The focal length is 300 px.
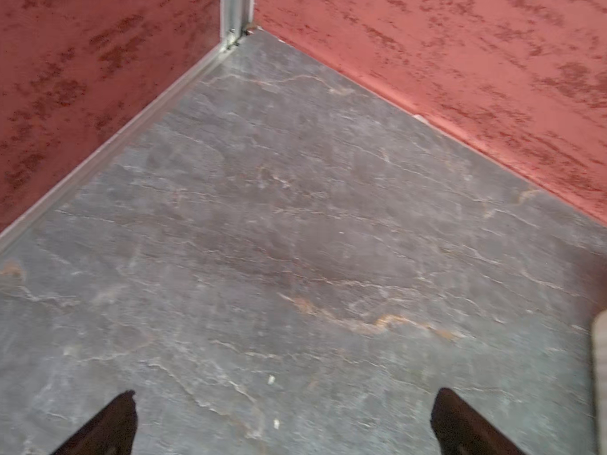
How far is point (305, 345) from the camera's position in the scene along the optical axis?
0.849 ft

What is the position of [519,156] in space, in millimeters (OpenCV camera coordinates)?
(298, -91, 440)

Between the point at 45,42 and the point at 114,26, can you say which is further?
the point at 114,26

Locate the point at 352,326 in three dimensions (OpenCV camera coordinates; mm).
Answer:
(44, 85, 277)

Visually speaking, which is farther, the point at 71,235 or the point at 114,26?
the point at 114,26

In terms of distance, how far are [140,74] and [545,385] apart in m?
0.533

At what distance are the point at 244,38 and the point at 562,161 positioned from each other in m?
0.466

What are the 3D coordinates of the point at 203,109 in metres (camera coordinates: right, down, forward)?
(-0.118, -0.128, 0.349)

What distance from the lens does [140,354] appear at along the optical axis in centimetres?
22.5

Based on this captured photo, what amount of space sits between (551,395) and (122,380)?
37.8cm

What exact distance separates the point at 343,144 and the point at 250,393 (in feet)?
0.909

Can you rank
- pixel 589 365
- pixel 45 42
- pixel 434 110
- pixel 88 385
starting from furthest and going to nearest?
pixel 434 110, pixel 589 365, pixel 45 42, pixel 88 385

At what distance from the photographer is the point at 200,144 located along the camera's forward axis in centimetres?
32.6

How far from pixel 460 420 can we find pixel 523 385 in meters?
0.279

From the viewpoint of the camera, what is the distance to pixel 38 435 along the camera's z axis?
0.189 meters

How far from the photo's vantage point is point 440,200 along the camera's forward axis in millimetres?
374

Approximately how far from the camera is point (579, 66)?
343 millimetres

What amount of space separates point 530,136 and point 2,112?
0.571 metres

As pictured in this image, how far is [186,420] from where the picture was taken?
0.702 feet

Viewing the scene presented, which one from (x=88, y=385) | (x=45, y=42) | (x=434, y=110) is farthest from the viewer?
(x=434, y=110)

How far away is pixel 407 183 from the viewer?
0.373 meters

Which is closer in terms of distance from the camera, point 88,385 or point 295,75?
point 88,385

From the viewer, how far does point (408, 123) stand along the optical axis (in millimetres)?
423
